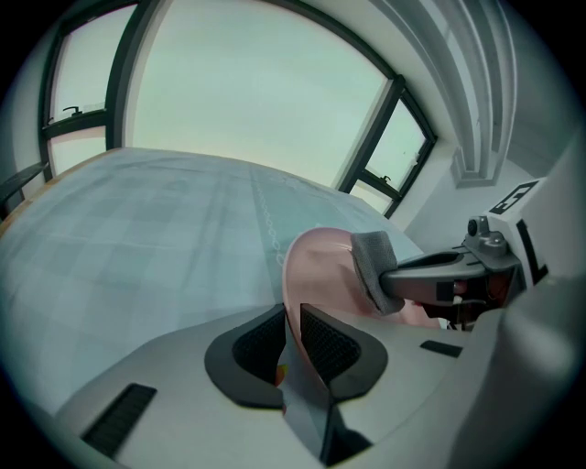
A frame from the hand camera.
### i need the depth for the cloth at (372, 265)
13.5 cm

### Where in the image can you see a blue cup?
I can't tell, because I don't see any blue cup.

